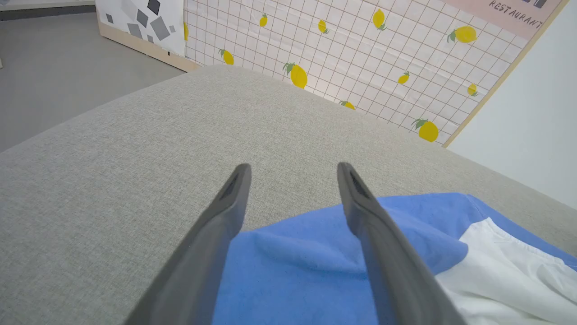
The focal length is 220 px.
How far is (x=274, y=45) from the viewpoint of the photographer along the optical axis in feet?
2.91

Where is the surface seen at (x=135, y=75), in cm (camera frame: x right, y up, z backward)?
(-68.0, 34.7, -95.1)

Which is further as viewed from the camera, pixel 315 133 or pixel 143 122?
pixel 315 133

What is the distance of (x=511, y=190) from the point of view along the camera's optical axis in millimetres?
362

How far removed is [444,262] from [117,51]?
1.46 m

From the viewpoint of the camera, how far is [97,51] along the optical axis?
1.02m

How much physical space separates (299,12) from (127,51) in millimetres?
917

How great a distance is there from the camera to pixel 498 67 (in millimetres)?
708

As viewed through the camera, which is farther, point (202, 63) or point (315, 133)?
point (202, 63)

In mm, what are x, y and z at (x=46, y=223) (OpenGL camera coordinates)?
(-182, -52, -154)

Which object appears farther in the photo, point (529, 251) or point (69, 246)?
point (529, 251)

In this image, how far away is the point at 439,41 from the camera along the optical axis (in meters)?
0.72

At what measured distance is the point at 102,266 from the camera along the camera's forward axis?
144 millimetres

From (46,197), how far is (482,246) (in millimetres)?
397

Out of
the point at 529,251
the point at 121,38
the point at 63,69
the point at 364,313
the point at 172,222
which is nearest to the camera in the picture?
the point at 364,313

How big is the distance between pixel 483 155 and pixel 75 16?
7.880ft

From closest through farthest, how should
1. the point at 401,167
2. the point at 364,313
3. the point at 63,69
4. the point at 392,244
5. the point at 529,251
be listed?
the point at 392,244 < the point at 364,313 < the point at 529,251 < the point at 401,167 < the point at 63,69

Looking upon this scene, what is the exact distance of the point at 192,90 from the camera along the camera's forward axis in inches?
13.21

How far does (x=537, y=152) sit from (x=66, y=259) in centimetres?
149.9

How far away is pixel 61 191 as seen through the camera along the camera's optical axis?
0.17 m

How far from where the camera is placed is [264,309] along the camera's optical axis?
0.14 m

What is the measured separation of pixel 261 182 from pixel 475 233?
23.3cm

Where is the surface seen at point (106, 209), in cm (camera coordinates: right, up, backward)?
(-14.6, -4.4, -17.1)
